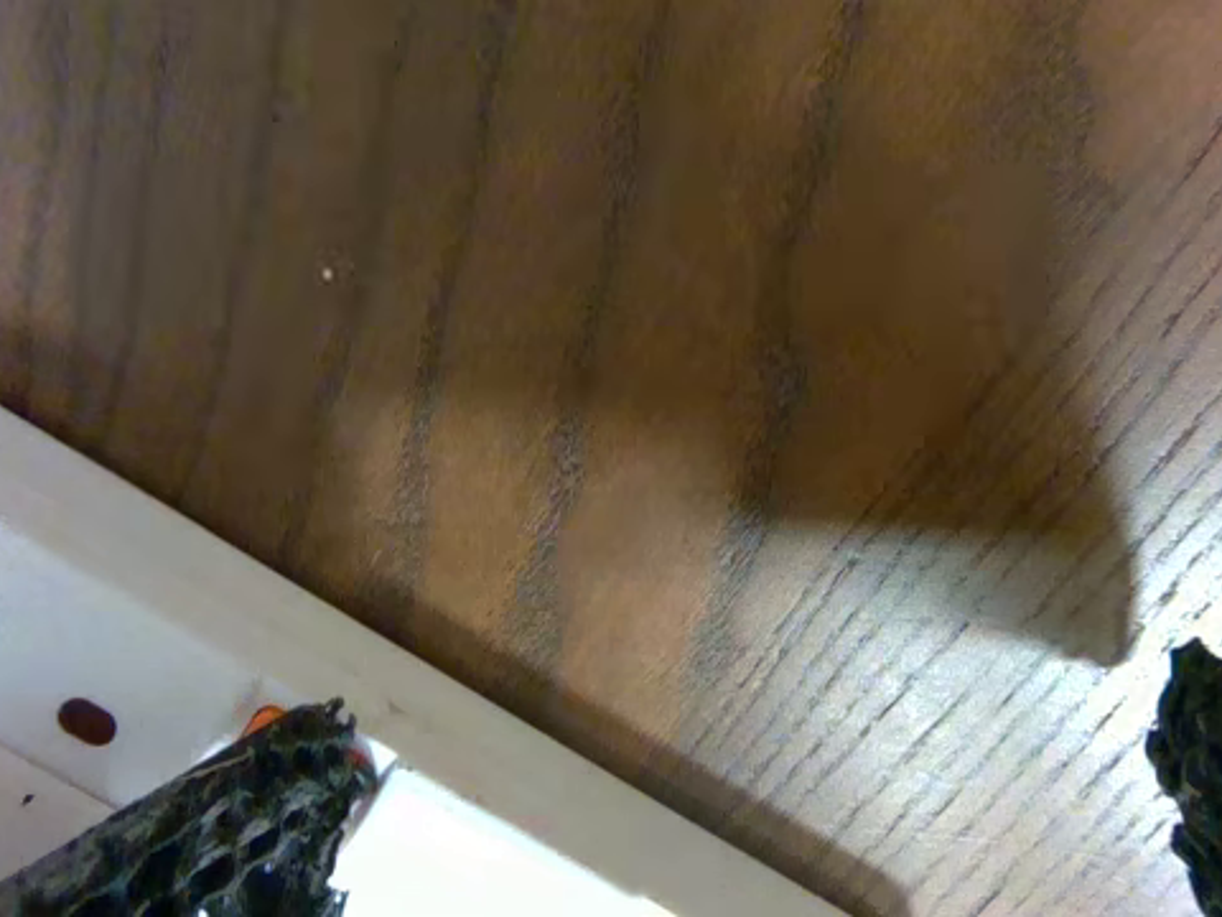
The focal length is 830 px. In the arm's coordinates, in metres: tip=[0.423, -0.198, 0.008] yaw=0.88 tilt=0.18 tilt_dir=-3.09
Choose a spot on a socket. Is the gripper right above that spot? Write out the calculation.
Socket: pixel (136, 676)
Where the gripper would land: (727, 678)
Gap right in the image ~ -0.068 m
Gap up in the image ~ 0.007 m
Image right, in the arm's axes = (cos(yaw), sin(yaw)) = (cos(0.88), sin(0.88)) = (0.637, 0.771)
Image up, in the arm's axes = (-sin(yaw), cos(yaw)) = (-0.771, 0.637)
Move = gap right * image right + gap up * image up = -0.068 * (0.637, 0.771) + 0.007 * (-0.771, 0.637) = (-0.049, -0.048) m
Target = tip + move = (0.423, -0.198) + (-0.049, -0.048) = (0.374, -0.246) m
Distance to move = sqrt((-0.049)**2 + (-0.048)**2) = 0.069 m
Lined up (within 0.02 m)? 0.069 >= 0.02, so no
